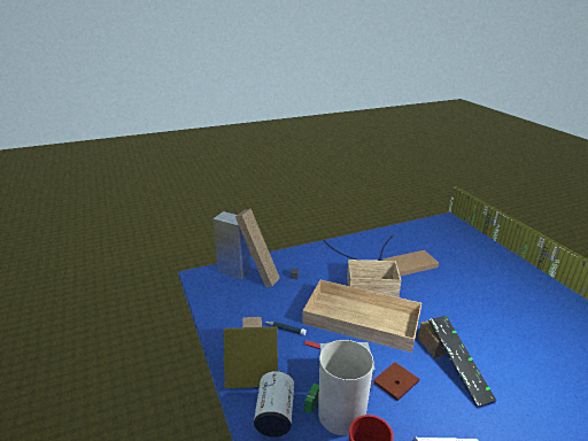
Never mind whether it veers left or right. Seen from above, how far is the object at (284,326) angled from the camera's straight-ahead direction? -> 69°
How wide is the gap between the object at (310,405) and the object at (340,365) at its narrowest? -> 0.9 cm
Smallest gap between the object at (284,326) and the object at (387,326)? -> 2.9 cm
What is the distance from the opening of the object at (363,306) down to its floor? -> 4.3 cm
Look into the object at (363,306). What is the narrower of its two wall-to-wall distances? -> 14.2 cm
